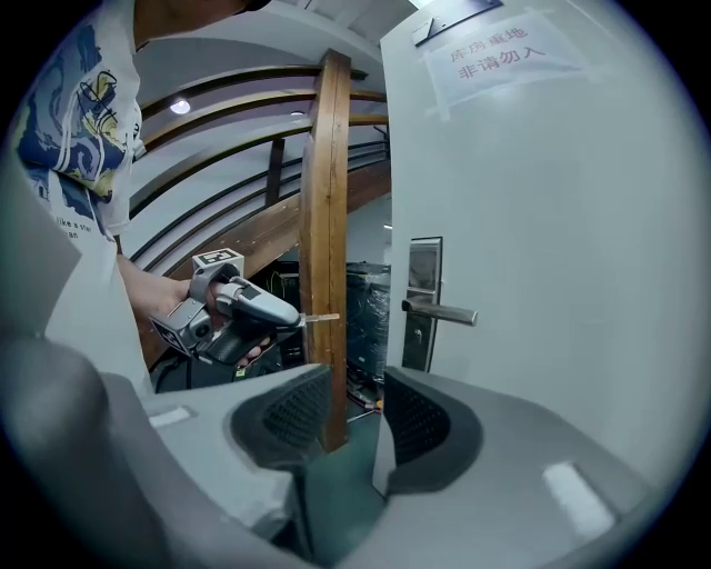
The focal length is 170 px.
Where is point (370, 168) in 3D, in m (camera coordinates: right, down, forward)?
(0.079, -0.657, 0.850)

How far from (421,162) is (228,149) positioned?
0.592 metres

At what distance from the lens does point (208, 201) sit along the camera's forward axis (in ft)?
4.010

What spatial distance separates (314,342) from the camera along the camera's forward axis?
604 mm

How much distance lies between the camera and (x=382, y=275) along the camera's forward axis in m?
0.987

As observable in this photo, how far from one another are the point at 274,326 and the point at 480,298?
0.298m

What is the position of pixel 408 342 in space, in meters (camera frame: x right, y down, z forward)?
(0.112, 0.130, 0.344)

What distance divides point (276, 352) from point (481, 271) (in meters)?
0.875

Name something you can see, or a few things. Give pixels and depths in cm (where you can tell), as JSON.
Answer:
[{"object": "paper notice", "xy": [493, 50]}, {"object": "lock plate", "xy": [422, 299]}, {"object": "wooden post", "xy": [328, 221], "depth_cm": 58.5}, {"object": "key", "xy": [323, 318]}]

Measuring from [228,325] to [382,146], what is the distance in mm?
3368

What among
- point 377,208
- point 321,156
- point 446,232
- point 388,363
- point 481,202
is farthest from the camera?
point 377,208

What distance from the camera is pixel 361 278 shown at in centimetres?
103.4

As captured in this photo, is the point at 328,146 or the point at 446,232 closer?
the point at 446,232

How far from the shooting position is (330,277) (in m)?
0.614

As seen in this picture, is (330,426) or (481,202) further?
(330,426)

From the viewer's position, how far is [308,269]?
59.2cm

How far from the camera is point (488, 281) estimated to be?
0.218m

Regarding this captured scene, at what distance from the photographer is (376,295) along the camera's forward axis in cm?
100.4
